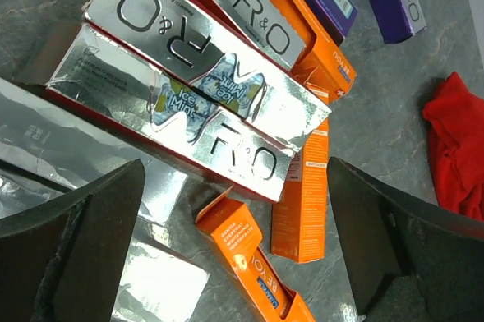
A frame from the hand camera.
In the picture, is the red cloth at [462, 135] further left or further right than the orange carton at [324, 66]?
Answer: right
To be placed on the red cloth at [462, 135], does the orange carton at [324, 66] have to go down or up in the frame?
Answer: down
